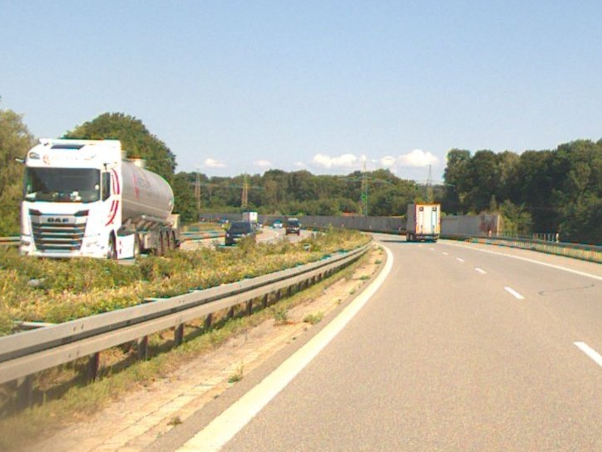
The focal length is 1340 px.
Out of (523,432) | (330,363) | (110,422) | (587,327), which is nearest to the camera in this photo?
(523,432)

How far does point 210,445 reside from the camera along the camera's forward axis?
9618 mm

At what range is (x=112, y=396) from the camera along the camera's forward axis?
1199cm

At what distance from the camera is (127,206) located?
44.2m

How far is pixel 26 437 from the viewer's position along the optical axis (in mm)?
9693

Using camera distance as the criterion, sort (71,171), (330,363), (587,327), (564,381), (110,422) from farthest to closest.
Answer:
(71,171)
(587,327)
(330,363)
(564,381)
(110,422)

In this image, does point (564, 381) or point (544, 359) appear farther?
point (544, 359)

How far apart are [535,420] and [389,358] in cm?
552

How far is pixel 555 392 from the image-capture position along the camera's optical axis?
12356 mm

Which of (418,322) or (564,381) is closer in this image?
(564,381)

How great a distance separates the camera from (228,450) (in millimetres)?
9438

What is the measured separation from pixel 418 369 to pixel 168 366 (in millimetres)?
2668

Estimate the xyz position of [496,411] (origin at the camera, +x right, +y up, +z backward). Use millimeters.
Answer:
(1630, -1485, -11086)

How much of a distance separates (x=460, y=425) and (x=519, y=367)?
4529 mm

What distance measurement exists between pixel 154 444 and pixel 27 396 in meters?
1.48

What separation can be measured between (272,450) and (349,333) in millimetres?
10596

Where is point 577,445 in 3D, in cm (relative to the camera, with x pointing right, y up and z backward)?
(194, -148, -925)

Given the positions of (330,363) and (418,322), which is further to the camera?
(418,322)

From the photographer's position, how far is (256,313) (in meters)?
21.5

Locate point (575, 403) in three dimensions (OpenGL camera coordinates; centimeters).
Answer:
(240, -149, -1159)

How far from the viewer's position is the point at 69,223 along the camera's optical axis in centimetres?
4244

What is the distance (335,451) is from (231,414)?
6.82 feet

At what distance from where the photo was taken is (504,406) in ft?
37.6
